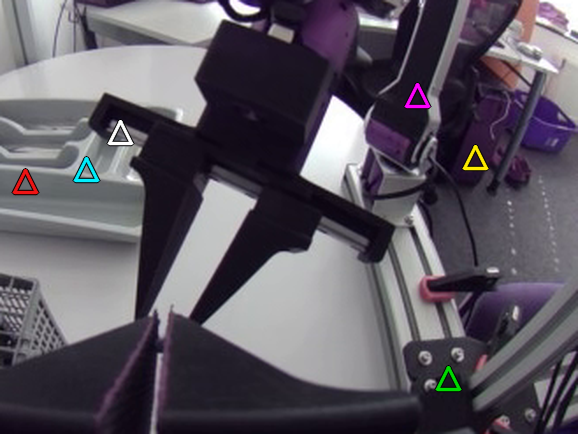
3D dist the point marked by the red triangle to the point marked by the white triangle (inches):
14.2
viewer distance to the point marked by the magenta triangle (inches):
16.6
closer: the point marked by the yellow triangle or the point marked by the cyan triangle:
point marked by the cyan triangle
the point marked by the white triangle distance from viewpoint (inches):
7.4
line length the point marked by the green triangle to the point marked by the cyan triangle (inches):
19.4
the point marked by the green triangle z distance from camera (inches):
11.9
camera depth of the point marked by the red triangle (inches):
17.4
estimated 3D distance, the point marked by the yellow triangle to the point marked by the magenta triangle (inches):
61.5
